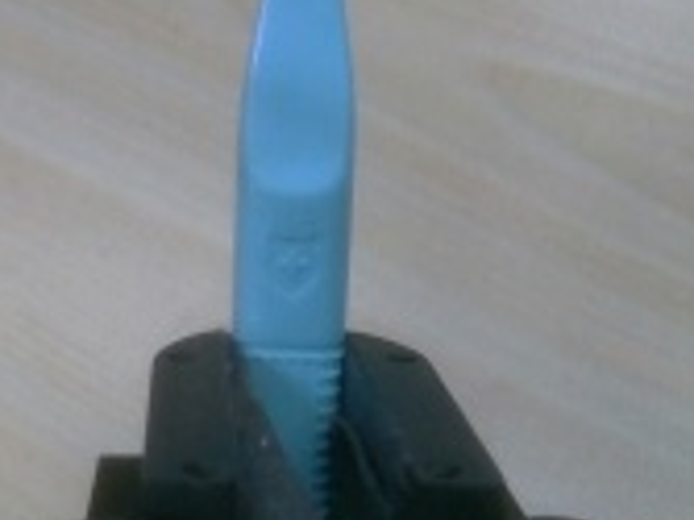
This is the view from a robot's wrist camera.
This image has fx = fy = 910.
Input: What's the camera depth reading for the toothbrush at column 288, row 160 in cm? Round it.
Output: 8 centimeters.
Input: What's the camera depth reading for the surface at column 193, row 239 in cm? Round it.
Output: 19 centimeters.
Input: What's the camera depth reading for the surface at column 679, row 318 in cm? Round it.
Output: 18 centimeters.
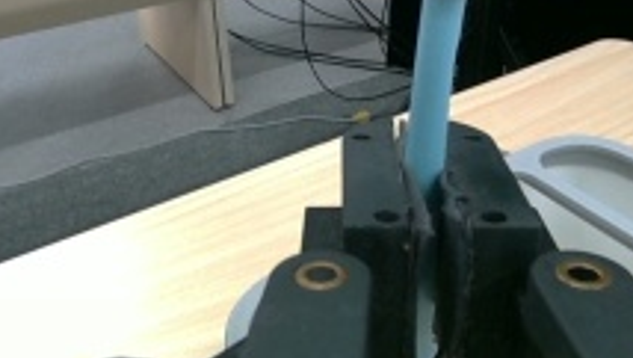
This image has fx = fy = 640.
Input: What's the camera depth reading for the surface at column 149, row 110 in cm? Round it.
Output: 176 centimeters.
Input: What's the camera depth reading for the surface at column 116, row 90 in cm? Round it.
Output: 185 centimeters.
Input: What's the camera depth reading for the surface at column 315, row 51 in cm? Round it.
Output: 198 centimeters.
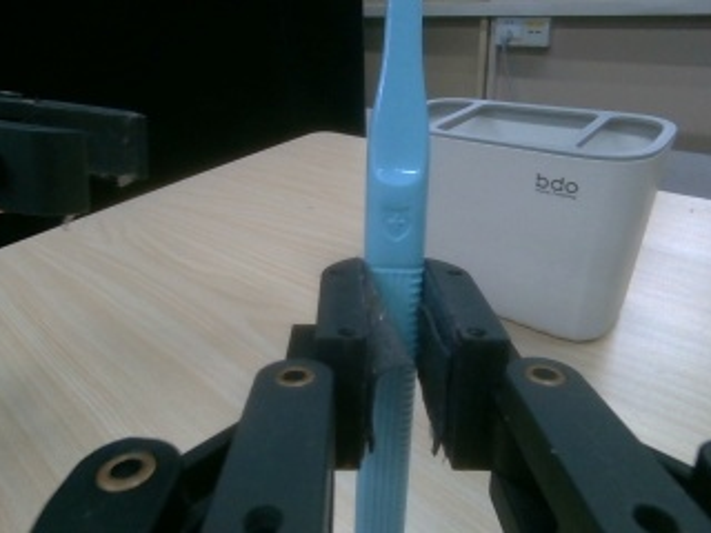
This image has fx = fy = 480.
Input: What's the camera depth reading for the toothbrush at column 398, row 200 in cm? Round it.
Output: 8 centimeters.
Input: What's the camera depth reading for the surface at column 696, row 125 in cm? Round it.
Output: 134 centimeters.
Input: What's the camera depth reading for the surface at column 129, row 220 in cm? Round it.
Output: 47 centimeters.
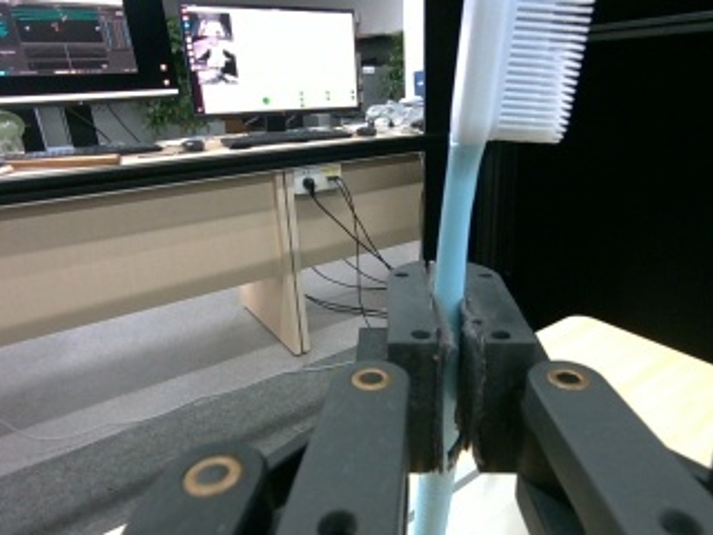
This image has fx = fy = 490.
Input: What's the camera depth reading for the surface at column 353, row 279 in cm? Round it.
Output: 236 centimeters.
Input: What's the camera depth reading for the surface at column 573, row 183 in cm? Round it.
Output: 122 centimeters.
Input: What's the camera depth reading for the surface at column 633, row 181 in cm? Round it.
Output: 107 centimeters.
